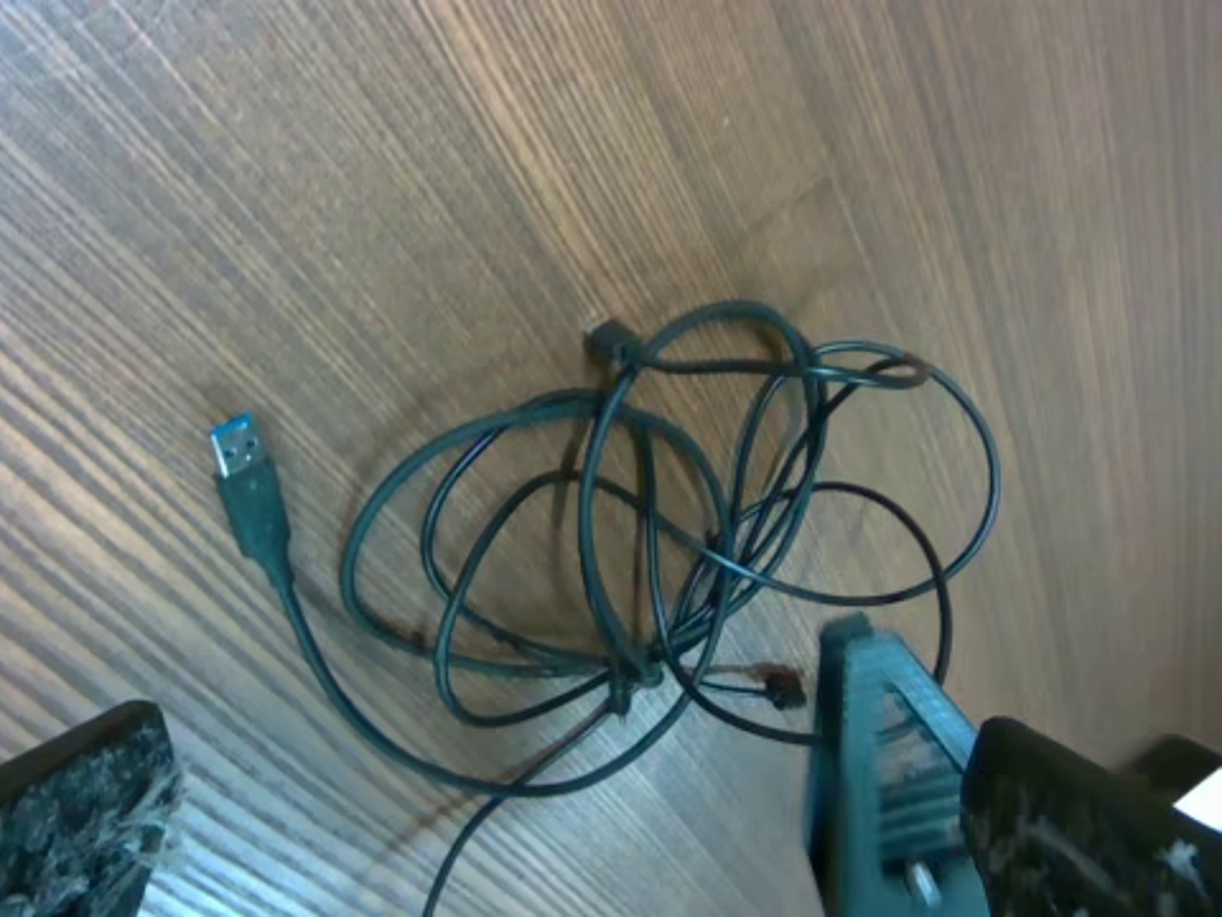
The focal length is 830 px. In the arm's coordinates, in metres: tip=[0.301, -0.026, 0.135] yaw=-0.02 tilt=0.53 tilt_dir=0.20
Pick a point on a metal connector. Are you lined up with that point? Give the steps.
Metal connector: pixel (235, 436)
Where the gripper would land: (290, 417)
Gap right in the picture: about -0.015 m
Gap up in the picture: about -0.003 m
Picture right, in the arm's axes = (cos(yaw), sin(yaw)) = (cos(-0.02), sin(-0.02)) = (1.000, -0.020)
Picture up, in the arm's axes = (-sin(yaw), cos(yaw)) = (0.020, 1.000)
Move = gap right * picture right + gap up * picture up = -0.015 * (1.000, -0.020) + (-0.003) * (0.020, 1.000) = (-0.015, -0.003) m
Target = tip + move = (0.301, -0.026) + (-0.015, -0.003) = (0.286, -0.029) m
Length of the move = sqrt((-0.015)^2 + (-0.003)^2) = 0.015 m
Lined up (within 0.02 m)? 0.015 < 0.02, so yes
